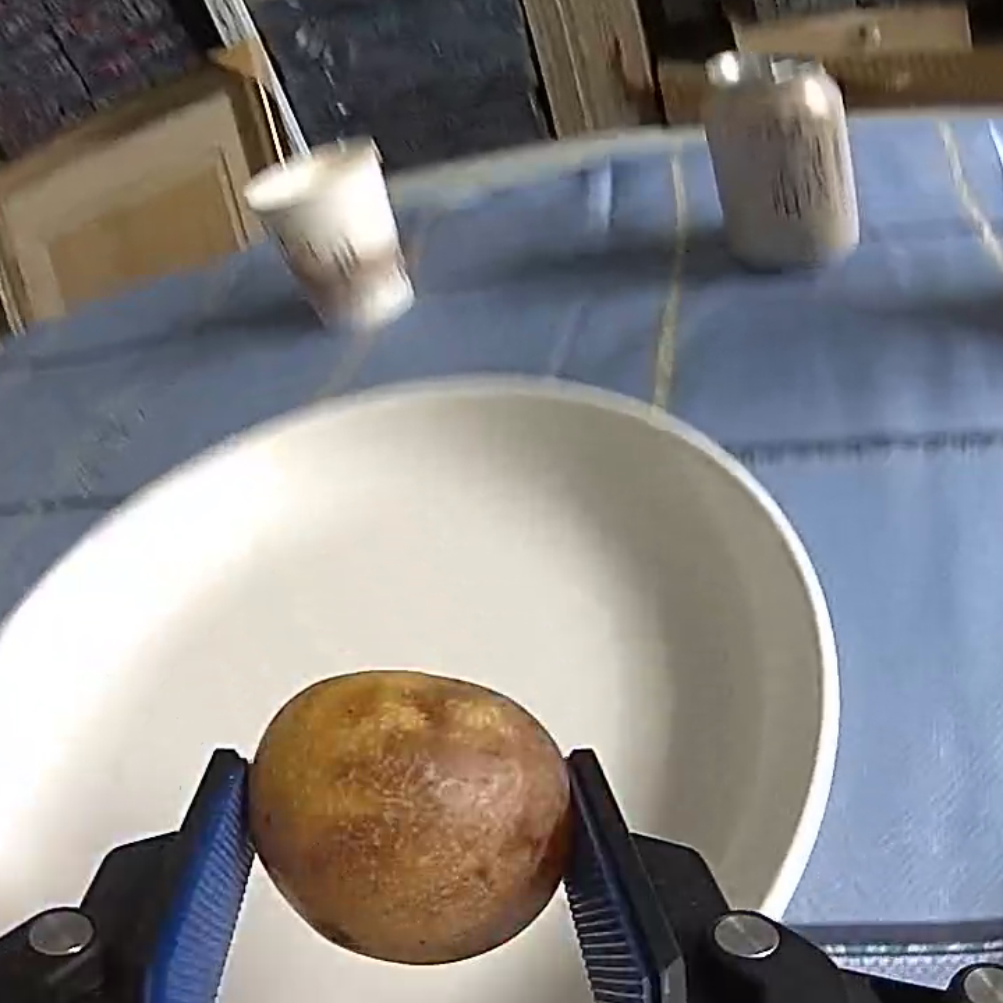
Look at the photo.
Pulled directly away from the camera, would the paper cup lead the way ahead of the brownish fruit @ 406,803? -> Yes
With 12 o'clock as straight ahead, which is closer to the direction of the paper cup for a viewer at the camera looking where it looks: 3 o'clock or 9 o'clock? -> 9 o'clock
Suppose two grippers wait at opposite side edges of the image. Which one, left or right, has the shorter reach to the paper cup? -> Left
